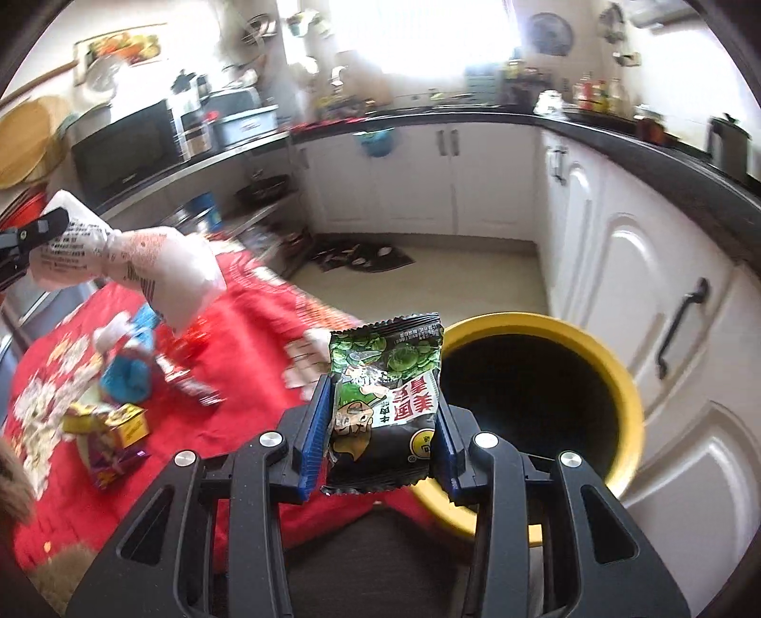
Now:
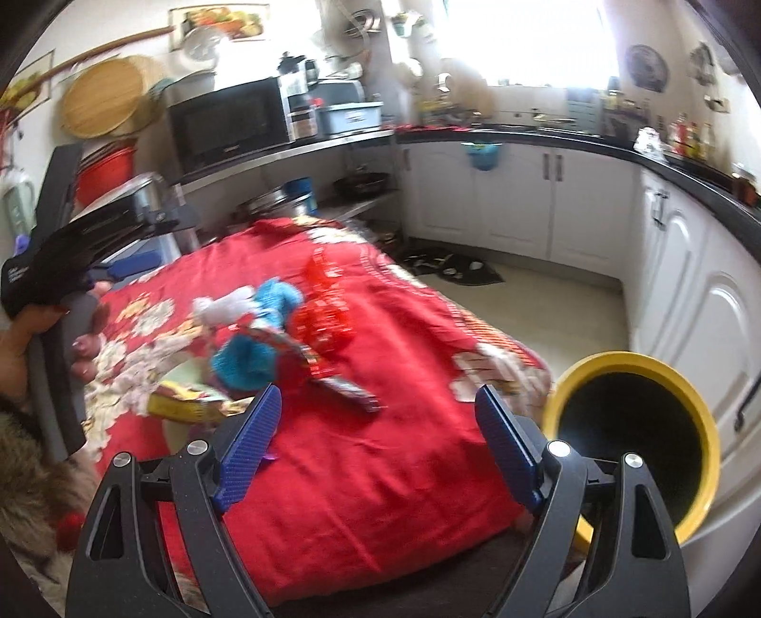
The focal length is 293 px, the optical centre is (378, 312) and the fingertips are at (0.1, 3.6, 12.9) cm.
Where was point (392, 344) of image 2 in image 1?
[239, 343]
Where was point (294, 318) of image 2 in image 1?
[157, 333]
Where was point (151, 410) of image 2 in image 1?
[65, 430]
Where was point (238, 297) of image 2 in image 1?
[117, 323]
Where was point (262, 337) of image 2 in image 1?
[133, 354]
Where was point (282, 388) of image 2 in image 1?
[155, 396]
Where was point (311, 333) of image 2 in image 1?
[170, 344]
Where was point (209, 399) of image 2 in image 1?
[97, 412]
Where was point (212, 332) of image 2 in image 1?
[104, 357]
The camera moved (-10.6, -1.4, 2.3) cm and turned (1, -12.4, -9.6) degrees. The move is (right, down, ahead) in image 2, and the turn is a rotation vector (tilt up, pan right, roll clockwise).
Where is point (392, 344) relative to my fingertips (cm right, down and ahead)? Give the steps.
In image 1: (239, 343)
Lens distortion: too large to triangulate
Depth ~ 29.8 cm
Right of the camera = (x - centre x) * depth / focal length = (392 - 378) * 29.8 / 293 = 1.4 cm
Down from the camera = (y - centre y) * depth / focal length = (344 - 312) * 29.8 / 293 = 3.3 cm
Offset = (right, down, depth) - fingertips = (1.4, 3.3, 29.8) - (0.1, 3.6, 12.9) = (1.3, -0.3, 16.9) cm
Is that point where the fingertips would close? no
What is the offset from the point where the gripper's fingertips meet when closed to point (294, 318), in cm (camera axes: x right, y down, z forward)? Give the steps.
In image 1: (157, 333)
Lens distortion: too large to triangulate
Depth ~ 29.2 cm
Right of the camera ~ -8.7 cm
Down from the camera ~ 0.6 cm
Offset = (right, down, depth) - fingertips = (-8.7, 0.6, 29.2) - (0.1, 3.6, 12.9) = (-8.8, -3.0, 16.3) cm
Is that point where the fingertips would close? no
